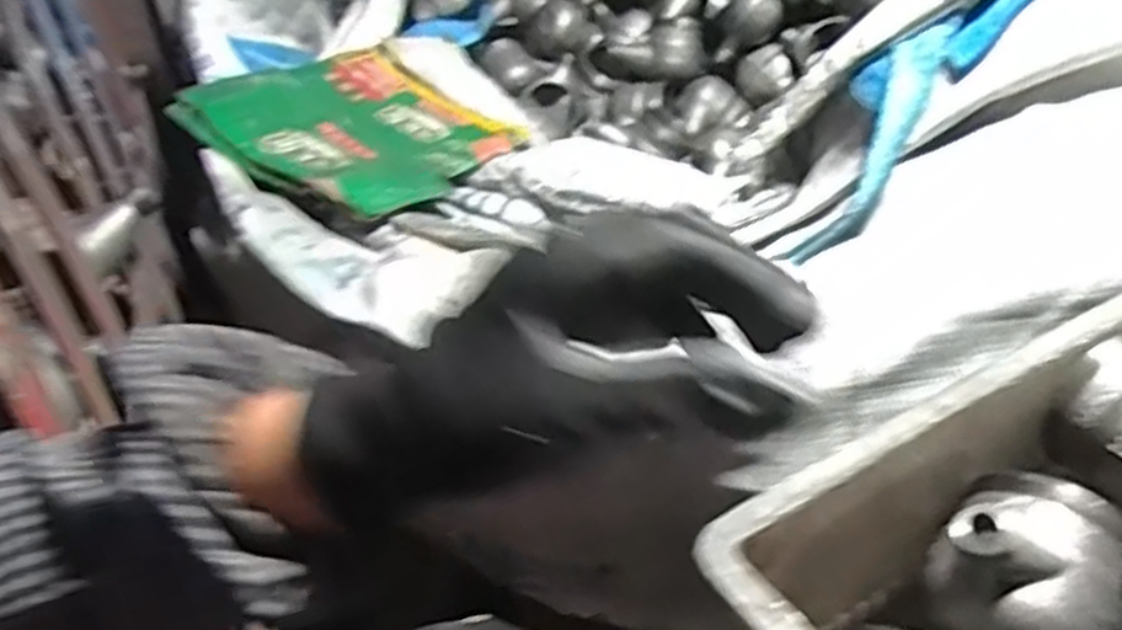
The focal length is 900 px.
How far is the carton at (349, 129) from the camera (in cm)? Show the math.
Endpoints: (165, 111), (532, 138)
True size ≈ 38.6 cm
Size in the image = √((532 − 165)² + (138 − 111)²) = 368 px
Distance = focal length × true size ÷ size in the image = 900 × 38.6 ÷ 368 = 94.4 cm
